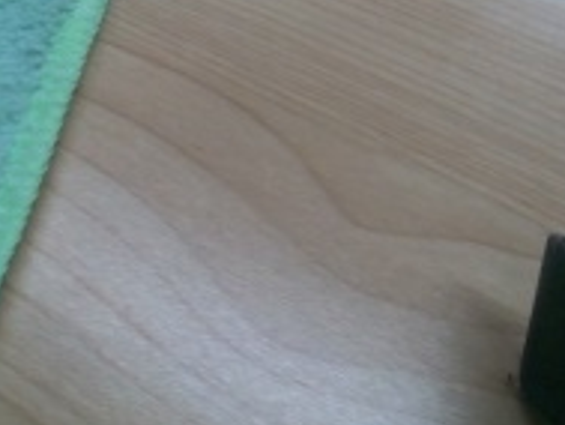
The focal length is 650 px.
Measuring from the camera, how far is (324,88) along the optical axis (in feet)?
0.410

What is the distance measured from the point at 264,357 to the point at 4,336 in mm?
40

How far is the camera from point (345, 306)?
0.349 ft

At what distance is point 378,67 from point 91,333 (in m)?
0.073

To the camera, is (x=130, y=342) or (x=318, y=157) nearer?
(x=130, y=342)

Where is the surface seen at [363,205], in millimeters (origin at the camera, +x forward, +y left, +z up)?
(115, -13, 1)

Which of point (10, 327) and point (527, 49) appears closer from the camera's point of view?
point (10, 327)

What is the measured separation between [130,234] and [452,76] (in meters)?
0.068

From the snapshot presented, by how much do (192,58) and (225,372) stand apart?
60 millimetres

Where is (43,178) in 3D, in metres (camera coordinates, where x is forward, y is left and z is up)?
(0.108, 0.041, 0.006)

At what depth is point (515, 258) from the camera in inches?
4.53

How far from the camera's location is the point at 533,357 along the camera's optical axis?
0.306 feet

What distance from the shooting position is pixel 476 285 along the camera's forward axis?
4.40 inches

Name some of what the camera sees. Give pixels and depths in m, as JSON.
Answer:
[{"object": "hem", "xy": [28, 181], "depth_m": 0.107}]

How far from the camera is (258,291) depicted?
10.5 centimetres

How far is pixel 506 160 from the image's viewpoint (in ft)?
0.405

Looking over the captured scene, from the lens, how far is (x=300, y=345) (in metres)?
0.102
